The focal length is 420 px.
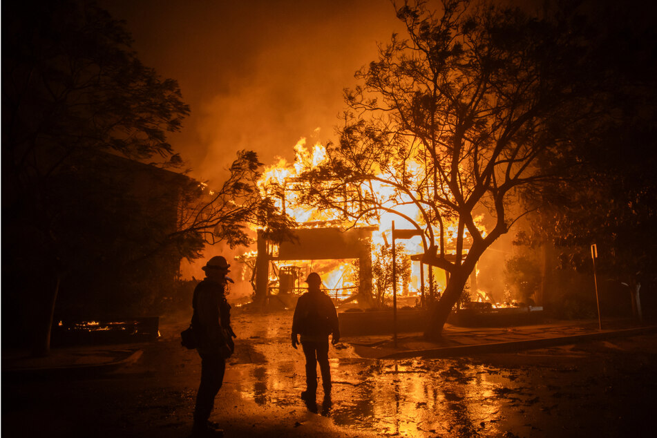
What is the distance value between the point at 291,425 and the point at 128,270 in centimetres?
847

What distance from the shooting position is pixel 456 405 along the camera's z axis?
605 centimetres

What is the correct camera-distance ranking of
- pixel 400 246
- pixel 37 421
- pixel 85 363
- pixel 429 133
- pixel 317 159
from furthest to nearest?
pixel 317 159 > pixel 400 246 > pixel 429 133 > pixel 85 363 > pixel 37 421

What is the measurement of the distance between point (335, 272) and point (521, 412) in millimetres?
31025

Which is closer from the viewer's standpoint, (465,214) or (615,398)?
(615,398)

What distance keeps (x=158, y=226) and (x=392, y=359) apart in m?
7.21

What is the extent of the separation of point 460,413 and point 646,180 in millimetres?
12719

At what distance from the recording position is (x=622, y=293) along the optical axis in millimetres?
20516

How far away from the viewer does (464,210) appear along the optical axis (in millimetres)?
13047

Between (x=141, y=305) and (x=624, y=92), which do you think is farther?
(x=141, y=305)

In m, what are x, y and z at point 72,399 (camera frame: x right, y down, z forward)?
(-4.20, 2.97, 6.84)

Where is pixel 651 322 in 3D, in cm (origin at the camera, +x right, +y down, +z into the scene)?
(1320, 422, 1698)

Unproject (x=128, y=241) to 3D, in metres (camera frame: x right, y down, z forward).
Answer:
(-5.20, 0.59, 10.84)

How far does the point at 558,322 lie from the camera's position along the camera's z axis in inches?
696

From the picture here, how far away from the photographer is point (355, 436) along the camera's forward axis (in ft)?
15.6

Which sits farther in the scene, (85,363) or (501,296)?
(501,296)

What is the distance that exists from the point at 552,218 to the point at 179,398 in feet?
61.2

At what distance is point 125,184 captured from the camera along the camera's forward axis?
11781 mm

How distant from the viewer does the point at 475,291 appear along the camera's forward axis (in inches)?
1309

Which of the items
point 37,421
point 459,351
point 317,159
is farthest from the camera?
point 317,159

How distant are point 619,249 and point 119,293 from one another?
20.1 m

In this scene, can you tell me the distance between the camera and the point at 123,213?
34.2ft

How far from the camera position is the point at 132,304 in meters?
18.4
